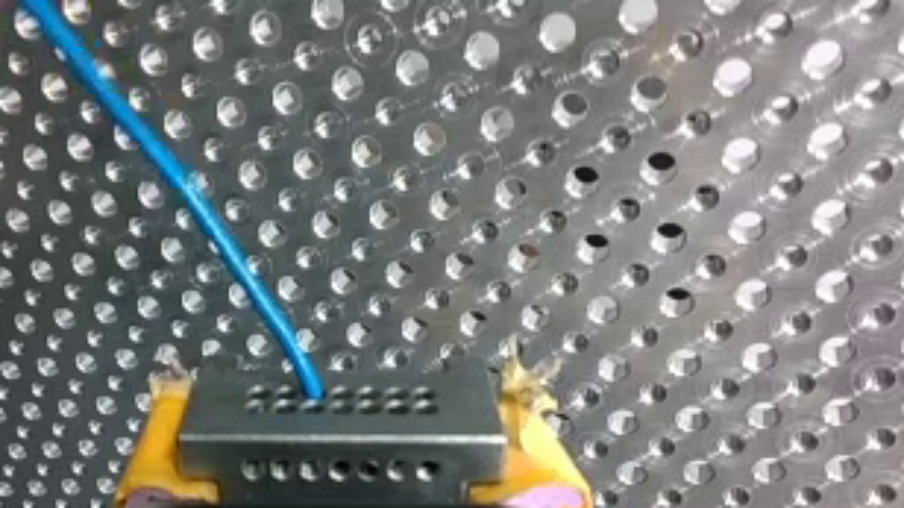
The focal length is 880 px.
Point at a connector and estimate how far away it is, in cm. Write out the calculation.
Position in the image: (336, 459)
Edges: (179, 446), (499, 429)
Size in the image = √((499 - 179)² + (446 - 429)²) = 320 px
Real size ≈ 4.3 cm
Distance = focal length × real size / size in the image = 880 × 4.3 / 320 = 11.8 cm
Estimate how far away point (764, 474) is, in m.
0.272
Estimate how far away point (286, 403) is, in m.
0.123
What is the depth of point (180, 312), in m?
0.318
